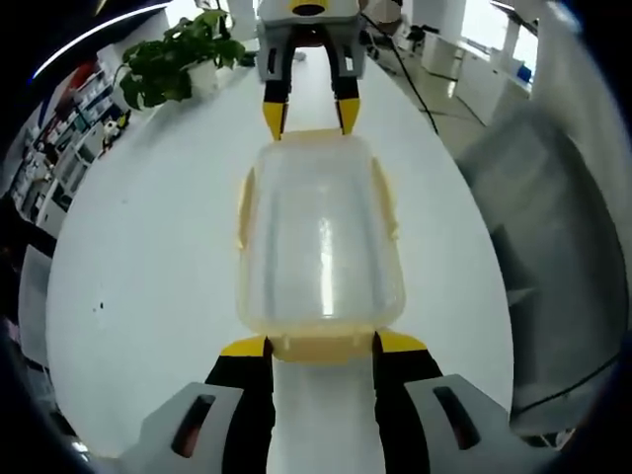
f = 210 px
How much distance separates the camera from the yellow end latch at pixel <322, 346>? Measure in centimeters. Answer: 10.5 centimetres
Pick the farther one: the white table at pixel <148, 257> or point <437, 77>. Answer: point <437, 77>
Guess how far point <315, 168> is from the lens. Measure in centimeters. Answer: 24.6 centimetres
